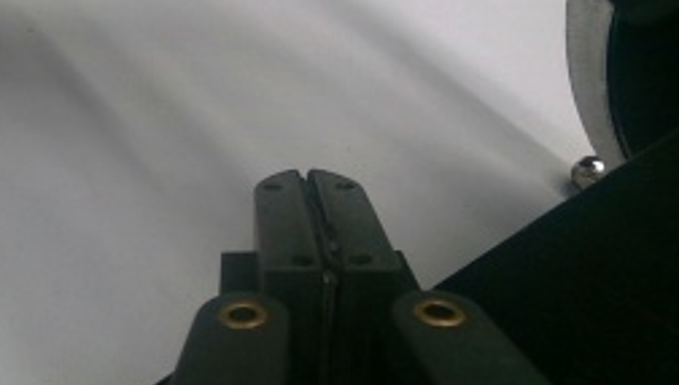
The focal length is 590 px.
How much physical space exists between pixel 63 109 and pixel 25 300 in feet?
0.186

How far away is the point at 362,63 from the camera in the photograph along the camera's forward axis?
0.197 m

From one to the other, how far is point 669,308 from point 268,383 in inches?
2.21

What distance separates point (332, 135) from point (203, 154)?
39 millimetres

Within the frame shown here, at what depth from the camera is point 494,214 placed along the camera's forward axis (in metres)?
0.172

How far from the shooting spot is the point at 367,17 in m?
0.215

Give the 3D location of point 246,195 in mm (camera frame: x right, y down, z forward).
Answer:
(-24, 1, 150)

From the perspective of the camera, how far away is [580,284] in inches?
3.41

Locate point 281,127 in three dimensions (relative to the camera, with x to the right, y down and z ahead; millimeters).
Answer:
(-17, -19, 168)

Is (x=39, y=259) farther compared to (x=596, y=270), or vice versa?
(x=39, y=259)

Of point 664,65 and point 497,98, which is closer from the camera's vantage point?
point 664,65

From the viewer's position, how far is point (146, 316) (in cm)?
12.2

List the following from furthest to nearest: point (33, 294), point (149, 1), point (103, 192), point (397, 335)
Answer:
1. point (149, 1)
2. point (103, 192)
3. point (33, 294)
4. point (397, 335)

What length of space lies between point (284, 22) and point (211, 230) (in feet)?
0.295

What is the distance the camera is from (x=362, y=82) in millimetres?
191

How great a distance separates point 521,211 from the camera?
0.576ft

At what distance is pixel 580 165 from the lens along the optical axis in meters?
0.192
